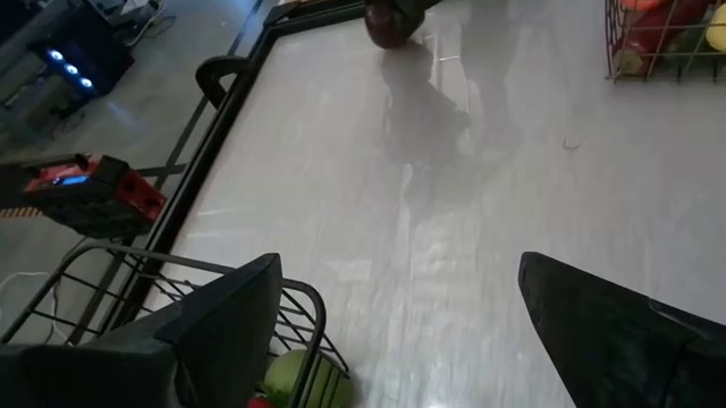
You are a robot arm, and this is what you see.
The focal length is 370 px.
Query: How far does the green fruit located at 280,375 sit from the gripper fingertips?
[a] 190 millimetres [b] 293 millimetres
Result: a
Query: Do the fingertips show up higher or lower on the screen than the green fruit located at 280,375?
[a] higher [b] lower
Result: a
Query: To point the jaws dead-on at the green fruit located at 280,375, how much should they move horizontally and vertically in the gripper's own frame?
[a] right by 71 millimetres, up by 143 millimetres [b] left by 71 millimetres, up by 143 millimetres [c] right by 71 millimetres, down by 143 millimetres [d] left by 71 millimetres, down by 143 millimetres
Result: d
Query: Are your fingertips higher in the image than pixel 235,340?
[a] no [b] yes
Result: b
